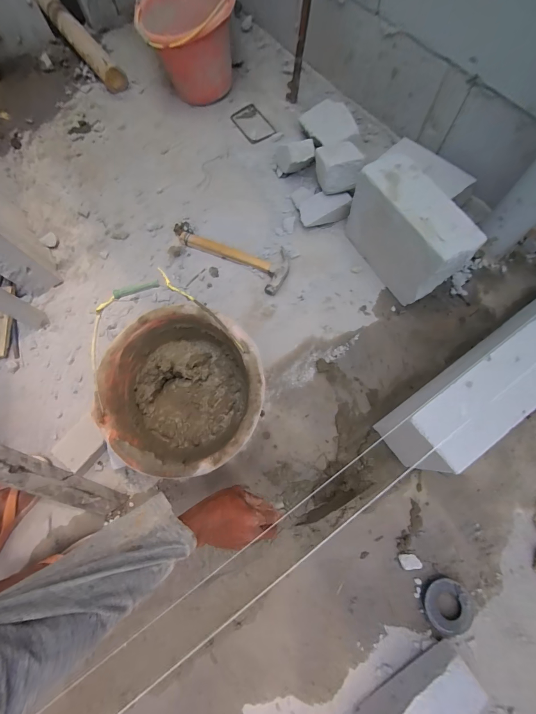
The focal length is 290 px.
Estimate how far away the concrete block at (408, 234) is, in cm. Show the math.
Endpoints: (362, 168), (458, 270)
True size: about 32.0 cm
Apparent size = sqrt((458 - 362)^2 + (270 - 168)^2) = 140 px
Distance from the camera = focal length * true size / apparent size = 290 * 32.0 / 140 = 66.3 cm
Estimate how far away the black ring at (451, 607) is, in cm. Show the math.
Endpoints: (446, 577), (446, 638)
True size: about 10.9 cm
Apparent size = 638 - 577 = 61 px
Distance from the camera = focal length * true size / apparent size = 290 * 10.9 / 61 = 51.8 cm
